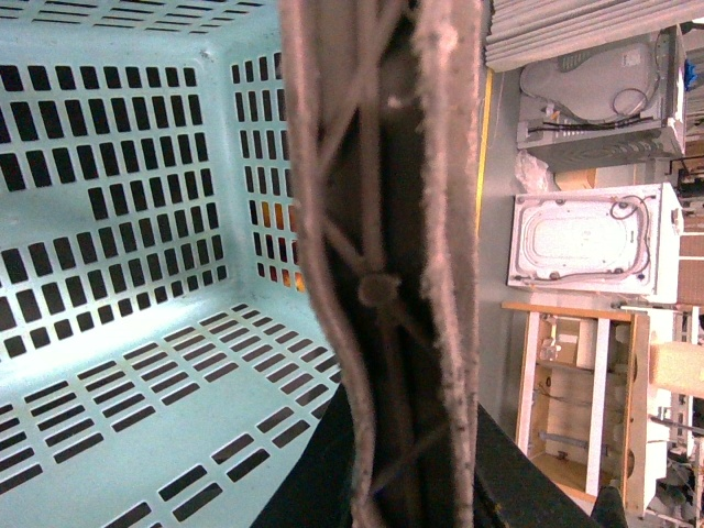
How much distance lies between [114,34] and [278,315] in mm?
219

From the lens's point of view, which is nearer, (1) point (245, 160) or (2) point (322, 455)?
(2) point (322, 455)

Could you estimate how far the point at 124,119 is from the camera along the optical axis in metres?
0.28

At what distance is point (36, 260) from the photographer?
0.27 m

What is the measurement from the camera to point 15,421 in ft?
0.84

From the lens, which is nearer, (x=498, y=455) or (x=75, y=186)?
(x=498, y=455)

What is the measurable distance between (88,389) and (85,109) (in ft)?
0.57

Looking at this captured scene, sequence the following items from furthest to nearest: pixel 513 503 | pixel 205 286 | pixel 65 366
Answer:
1. pixel 205 286
2. pixel 65 366
3. pixel 513 503

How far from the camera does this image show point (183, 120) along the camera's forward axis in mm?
311

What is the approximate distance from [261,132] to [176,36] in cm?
7.8

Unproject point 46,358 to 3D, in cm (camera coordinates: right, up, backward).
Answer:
(-19.7, -5.8, -28.2)

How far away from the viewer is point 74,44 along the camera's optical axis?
9.93 inches

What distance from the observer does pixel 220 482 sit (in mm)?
223

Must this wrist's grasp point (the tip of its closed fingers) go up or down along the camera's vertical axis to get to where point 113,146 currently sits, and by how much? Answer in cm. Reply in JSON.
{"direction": "up", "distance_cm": 10.0}

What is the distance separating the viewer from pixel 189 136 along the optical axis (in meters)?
0.32

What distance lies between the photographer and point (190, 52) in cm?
29.9

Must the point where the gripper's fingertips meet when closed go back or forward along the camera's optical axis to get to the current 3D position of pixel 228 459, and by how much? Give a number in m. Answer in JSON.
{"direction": "forward", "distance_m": 0.134}

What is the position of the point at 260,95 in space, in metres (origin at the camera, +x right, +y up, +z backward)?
(-0.062, 0.119, -0.299)

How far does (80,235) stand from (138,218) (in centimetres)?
3.7

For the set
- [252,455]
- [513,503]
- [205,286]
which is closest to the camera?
[513,503]

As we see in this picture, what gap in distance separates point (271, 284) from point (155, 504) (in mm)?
185

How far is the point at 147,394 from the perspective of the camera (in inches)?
10.84

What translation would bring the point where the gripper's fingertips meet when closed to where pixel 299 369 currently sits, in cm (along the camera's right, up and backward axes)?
(-4.4, -4.7, -19.9)

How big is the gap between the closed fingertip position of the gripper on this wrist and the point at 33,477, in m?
0.23

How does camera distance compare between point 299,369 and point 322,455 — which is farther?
point 299,369

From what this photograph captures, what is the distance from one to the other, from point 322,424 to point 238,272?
30.6 cm

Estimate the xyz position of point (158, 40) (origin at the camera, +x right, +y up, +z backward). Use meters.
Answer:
(-0.123, 0.146, -0.278)
